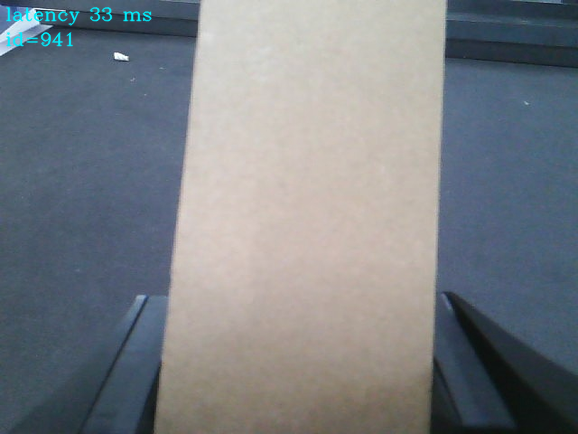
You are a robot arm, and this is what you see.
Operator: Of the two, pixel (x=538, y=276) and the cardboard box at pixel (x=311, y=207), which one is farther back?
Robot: Pixel (x=538, y=276), it's more distant.
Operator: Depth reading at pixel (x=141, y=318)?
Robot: Around 95 mm.
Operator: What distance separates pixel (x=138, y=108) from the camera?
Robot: I'd say 819 mm.
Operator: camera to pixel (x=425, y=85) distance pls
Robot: Approximately 87 mm.
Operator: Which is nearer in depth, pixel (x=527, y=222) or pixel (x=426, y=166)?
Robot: pixel (x=426, y=166)
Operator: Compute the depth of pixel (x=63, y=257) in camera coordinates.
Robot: About 524 mm.
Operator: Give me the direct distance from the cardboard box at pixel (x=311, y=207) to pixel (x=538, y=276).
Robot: About 501 mm apart.
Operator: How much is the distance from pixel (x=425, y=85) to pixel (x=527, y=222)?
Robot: 558 mm or so.
